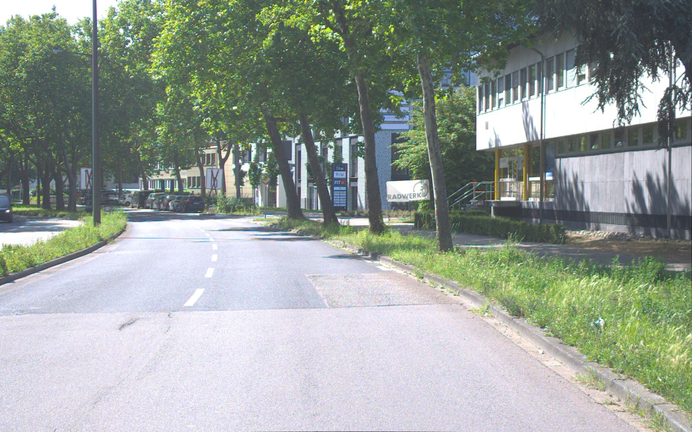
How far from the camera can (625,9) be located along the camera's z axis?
1018 inches

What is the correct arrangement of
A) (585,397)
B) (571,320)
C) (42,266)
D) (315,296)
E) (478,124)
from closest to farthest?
(585,397) → (571,320) → (315,296) → (42,266) → (478,124)

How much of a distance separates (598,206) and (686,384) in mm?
41396

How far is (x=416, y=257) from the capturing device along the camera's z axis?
25219 mm

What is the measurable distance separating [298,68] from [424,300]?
3290 centimetres

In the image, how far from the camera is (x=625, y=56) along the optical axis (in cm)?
2900

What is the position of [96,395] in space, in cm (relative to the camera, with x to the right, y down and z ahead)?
(-186, 137, 925)

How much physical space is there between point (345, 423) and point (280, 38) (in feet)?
123

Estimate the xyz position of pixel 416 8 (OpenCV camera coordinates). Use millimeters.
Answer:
(1286, -3576, 21842)

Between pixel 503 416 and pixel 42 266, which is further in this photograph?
pixel 42 266

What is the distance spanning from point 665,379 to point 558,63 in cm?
4593

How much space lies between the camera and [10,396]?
30.0 feet

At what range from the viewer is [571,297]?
1445 cm

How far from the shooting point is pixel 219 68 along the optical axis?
163ft

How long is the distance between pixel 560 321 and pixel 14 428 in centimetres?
605

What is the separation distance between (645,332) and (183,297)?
8.21 m

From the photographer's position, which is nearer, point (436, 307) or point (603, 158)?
point (436, 307)

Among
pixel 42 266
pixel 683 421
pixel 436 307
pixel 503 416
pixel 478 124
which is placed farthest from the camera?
pixel 478 124

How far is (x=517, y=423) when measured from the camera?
788cm

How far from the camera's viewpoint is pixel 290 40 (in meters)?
49.1

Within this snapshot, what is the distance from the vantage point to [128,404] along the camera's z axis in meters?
8.81

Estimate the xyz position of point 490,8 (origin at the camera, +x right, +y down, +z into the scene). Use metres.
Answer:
(2.66, -3.66, 22.37)

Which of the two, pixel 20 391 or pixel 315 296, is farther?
pixel 315 296
